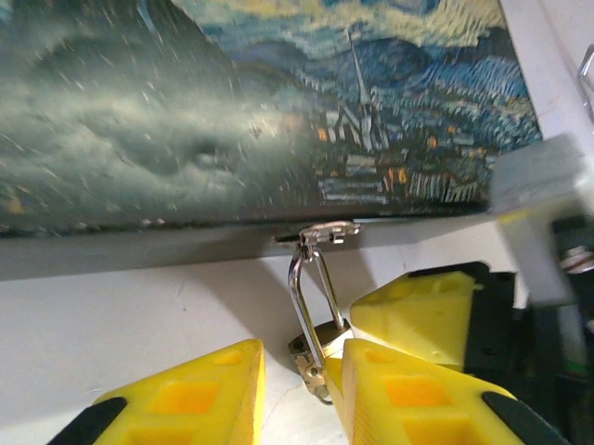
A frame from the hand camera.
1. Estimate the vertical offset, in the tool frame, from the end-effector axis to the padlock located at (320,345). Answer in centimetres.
4.6 cm down
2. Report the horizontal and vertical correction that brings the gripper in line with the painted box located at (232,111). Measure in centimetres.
2.0 cm left, 5.5 cm up
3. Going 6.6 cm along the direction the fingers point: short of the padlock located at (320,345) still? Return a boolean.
false
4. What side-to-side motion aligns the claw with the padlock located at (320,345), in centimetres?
0.8 cm right
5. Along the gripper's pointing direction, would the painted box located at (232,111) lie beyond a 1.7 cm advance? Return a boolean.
true
